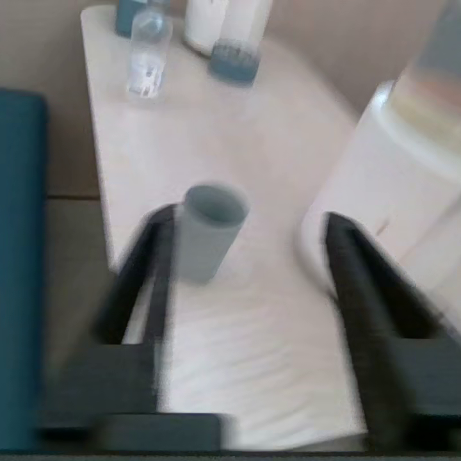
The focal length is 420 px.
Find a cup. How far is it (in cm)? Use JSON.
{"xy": [209, 231], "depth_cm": 46.7}
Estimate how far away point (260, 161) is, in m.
0.776
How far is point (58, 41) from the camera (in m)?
1.201
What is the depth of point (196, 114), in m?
0.838
